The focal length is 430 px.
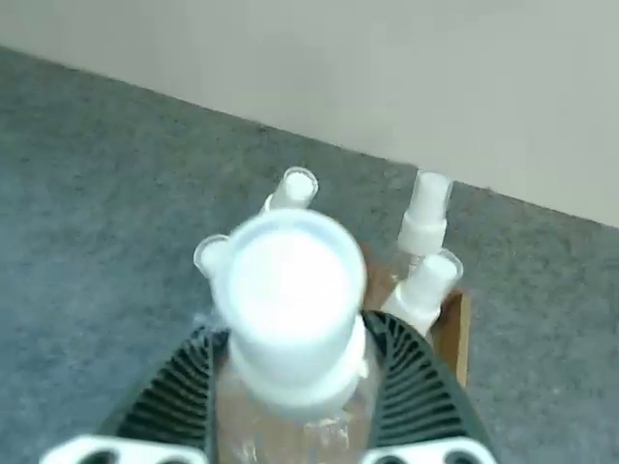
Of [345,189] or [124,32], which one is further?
[124,32]

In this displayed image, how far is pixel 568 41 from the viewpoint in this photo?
306 millimetres

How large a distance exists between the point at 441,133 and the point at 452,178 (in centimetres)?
4.9

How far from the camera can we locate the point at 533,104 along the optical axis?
34.5 centimetres

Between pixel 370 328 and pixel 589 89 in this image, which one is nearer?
pixel 370 328

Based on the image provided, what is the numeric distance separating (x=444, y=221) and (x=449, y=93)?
18.8 centimetres

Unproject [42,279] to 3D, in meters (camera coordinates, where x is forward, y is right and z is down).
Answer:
(0.330, -0.210, 0.036)

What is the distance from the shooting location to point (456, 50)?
1.111 feet

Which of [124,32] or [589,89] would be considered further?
[124,32]

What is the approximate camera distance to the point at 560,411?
28.6 cm

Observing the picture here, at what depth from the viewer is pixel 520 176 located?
1.291ft

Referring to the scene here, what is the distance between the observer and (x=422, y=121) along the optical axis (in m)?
0.39

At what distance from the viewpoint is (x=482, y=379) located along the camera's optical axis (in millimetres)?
298

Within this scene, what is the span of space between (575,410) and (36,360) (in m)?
0.36

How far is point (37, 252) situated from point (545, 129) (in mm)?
418

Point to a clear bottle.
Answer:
(291,411)

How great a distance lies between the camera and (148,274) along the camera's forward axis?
0.34m

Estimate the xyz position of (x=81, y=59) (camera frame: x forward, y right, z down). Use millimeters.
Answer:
(498, -272, -197)
